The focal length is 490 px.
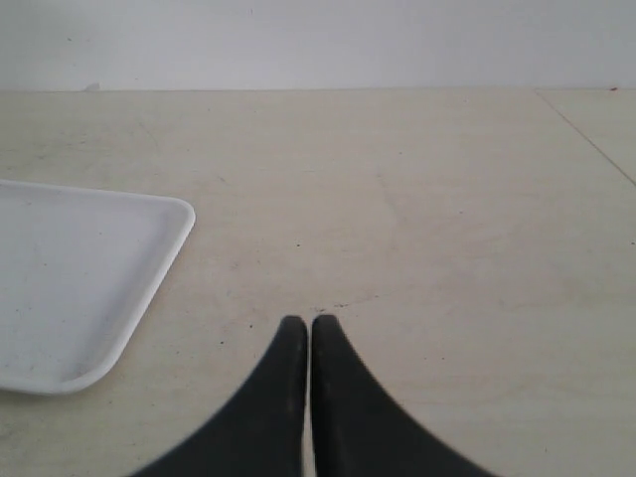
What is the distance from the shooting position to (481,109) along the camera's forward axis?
615 mm

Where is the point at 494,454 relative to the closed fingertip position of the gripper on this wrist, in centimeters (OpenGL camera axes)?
(9.6, -9.5, -14.4)

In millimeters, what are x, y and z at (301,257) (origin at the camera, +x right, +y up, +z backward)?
(-12, -32, -387)

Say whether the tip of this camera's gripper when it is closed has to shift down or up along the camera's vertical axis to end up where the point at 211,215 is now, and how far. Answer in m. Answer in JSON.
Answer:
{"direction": "up", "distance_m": 0.034}

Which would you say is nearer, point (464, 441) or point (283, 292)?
point (464, 441)

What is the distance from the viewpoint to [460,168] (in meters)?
0.499

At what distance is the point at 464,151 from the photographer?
528 millimetres

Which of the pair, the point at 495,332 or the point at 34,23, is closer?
the point at 495,332

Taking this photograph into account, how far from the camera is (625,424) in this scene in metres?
0.279

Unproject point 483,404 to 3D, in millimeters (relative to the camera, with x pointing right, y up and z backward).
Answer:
(97, -109, -288)

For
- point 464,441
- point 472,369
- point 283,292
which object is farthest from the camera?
point 283,292

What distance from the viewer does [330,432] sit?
70 millimetres

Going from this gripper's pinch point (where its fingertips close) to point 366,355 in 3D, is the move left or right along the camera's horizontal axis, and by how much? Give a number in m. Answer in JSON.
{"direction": "right", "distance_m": 0.032}

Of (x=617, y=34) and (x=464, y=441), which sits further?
(x=617, y=34)

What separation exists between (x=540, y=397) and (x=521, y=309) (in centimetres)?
7.0

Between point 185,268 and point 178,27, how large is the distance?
352 mm

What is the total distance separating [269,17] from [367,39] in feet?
0.399

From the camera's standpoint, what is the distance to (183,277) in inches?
14.49

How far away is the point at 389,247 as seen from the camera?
398 millimetres

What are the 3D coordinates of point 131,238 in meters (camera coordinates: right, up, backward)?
(-0.152, -0.016, -0.404)

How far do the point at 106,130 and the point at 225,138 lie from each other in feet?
0.444

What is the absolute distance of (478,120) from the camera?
1.932 feet

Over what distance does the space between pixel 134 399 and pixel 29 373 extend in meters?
0.072

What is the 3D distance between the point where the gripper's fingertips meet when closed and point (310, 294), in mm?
236

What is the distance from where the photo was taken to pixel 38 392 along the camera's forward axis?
28.7 cm

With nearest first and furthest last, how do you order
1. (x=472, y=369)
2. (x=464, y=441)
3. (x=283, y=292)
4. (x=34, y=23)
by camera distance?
1. (x=464, y=441)
2. (x=472, y=369)
3. (x=283, y=292)
4. (x=34, y=23)

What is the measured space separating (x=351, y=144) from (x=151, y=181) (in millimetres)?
213
